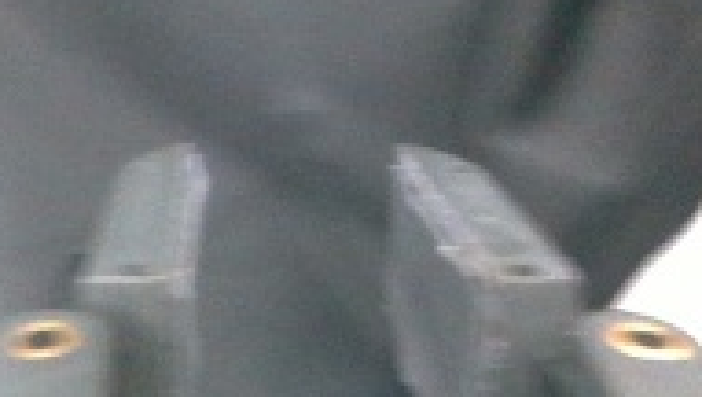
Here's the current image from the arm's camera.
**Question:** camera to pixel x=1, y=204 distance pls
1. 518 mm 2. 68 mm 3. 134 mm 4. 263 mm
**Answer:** 3.

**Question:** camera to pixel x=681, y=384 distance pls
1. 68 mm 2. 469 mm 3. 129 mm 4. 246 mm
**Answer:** 1.

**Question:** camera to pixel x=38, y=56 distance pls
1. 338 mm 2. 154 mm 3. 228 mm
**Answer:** 2.

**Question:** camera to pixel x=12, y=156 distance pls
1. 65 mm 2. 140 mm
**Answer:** 2.

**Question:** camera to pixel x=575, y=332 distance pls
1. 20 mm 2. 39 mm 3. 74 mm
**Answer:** 3.

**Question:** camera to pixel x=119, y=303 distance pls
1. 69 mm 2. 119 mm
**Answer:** 1.

